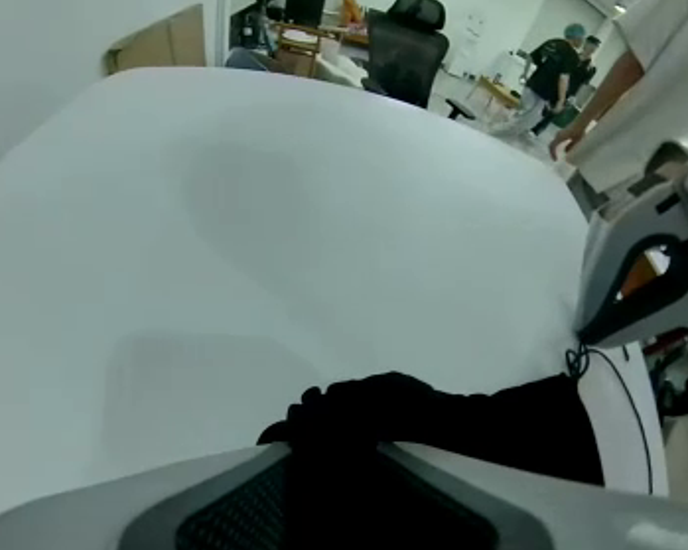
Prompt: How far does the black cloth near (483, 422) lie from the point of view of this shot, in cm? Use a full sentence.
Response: Relative to the camera, the black cloth near (483, 422) sits at a depth of 14.5 cm.

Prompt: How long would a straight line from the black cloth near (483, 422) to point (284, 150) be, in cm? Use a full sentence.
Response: The vector from the black cloth near (483, 422) to point (284, 150) has a length of 24.1 cm.

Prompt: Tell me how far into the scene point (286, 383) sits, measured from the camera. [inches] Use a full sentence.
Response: Measured from the camera, point (286, 383) is 5.2 in away.

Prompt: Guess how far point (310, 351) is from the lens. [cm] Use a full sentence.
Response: From the lens, point (310, 351) is about 14.4 cm away.

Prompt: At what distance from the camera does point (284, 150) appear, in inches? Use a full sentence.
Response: Measured from the camera, point (284, 150) is 9.3 in away.

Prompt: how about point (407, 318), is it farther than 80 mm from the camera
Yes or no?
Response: Yes

